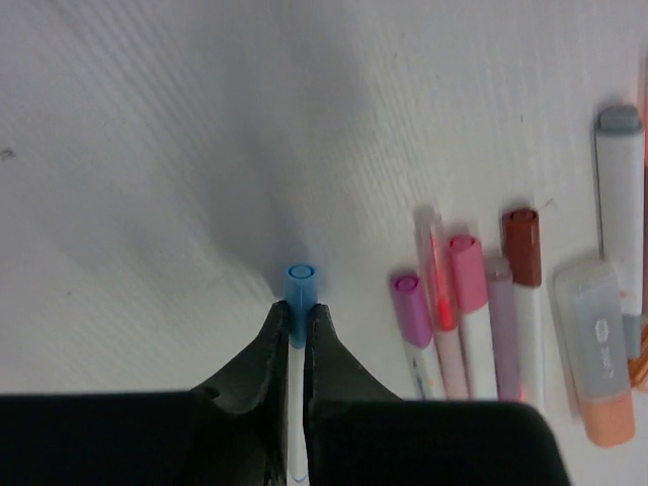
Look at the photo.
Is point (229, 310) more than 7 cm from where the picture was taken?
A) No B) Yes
B
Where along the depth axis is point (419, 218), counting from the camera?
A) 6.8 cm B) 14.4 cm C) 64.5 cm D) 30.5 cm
B
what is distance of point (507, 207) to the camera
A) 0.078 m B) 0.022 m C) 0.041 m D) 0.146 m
D
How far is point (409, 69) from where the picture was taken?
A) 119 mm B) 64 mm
A
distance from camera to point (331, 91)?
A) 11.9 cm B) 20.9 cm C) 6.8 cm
A
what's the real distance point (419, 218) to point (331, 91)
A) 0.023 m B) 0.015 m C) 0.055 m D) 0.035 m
C
